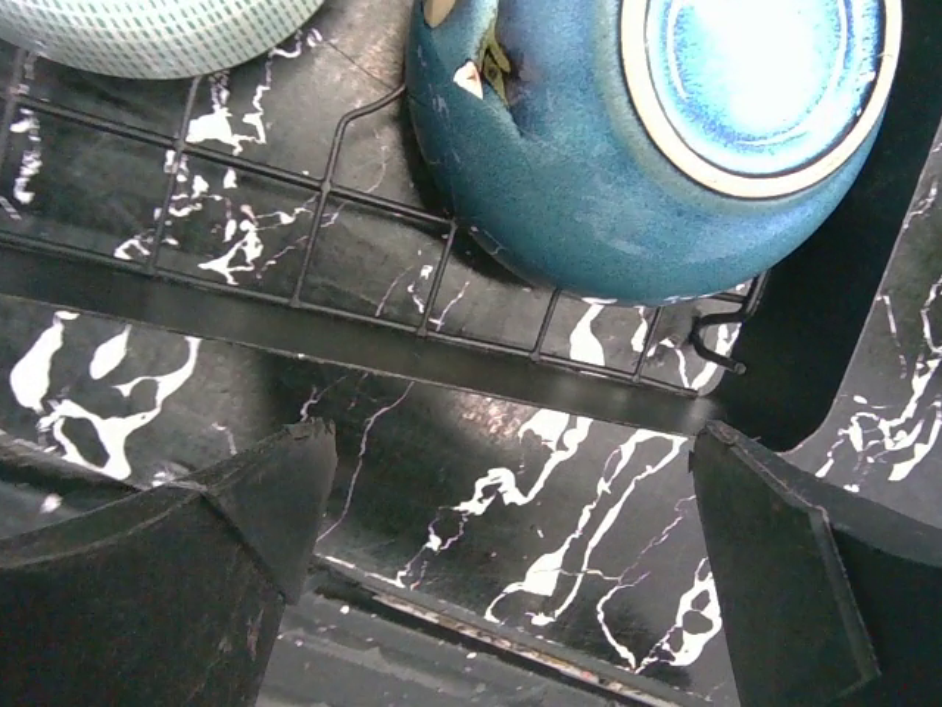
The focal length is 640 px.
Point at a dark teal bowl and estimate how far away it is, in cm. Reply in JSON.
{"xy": [648, 131], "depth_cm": 11.8}
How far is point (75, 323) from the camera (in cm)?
18.2
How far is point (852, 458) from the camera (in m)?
0.273
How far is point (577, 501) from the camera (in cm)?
24.2
